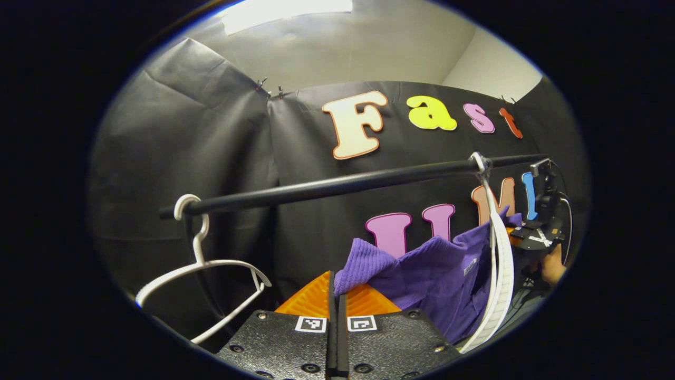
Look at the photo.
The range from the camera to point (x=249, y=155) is 44 centimeters.
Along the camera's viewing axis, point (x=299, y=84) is 136 centimeters out.
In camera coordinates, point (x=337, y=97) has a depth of 63 centimeters.
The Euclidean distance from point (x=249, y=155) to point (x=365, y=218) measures 41 centimeters.
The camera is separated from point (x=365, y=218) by 50 centimeters.
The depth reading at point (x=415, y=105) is 58 centimeters.
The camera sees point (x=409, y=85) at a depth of 62 centimeters.
